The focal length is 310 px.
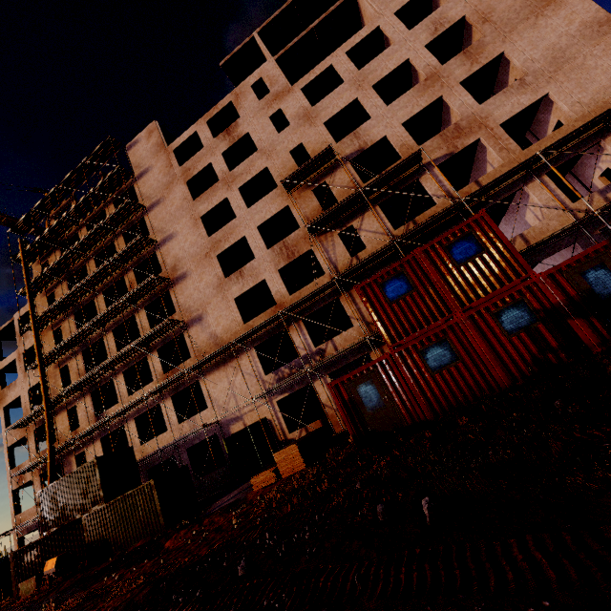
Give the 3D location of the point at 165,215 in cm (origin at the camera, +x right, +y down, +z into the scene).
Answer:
(-1223, -789, 2670)

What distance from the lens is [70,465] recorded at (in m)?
25.9

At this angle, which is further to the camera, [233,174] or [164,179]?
[164,179]

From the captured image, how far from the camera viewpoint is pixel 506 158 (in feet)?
57.2

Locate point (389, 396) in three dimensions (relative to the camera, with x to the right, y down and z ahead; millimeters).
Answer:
(2789, 3010, 10086)

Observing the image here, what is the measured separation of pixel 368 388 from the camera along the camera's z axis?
34.1 feet

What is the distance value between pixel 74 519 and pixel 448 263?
981 inches

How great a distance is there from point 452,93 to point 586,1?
7881mm

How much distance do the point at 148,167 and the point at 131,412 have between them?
2190 cm

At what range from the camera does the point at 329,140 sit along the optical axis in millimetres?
21875

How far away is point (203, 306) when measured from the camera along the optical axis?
77.2 ft

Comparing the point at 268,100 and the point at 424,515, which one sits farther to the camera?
the point at 268,100

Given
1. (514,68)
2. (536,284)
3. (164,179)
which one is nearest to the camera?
(536,284)

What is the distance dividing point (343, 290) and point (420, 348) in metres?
10.1

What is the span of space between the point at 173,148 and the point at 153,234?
8.18 m

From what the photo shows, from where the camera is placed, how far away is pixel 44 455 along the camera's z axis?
24.7 meters

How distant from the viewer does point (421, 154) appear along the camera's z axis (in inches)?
715

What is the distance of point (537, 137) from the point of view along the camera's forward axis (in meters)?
20.5

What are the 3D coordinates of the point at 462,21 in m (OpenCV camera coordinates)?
(10.60, -19.17, 20.62)

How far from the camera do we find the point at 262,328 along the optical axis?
20594mm

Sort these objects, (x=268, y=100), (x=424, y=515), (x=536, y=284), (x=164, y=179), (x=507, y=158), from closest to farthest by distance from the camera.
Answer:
(x=424, y=515), (x=536, y=284), (x=507, y=158), (x=268, y=100), (x=164, y=179)

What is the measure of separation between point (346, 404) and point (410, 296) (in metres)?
4.32

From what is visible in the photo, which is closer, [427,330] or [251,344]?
[427,330]
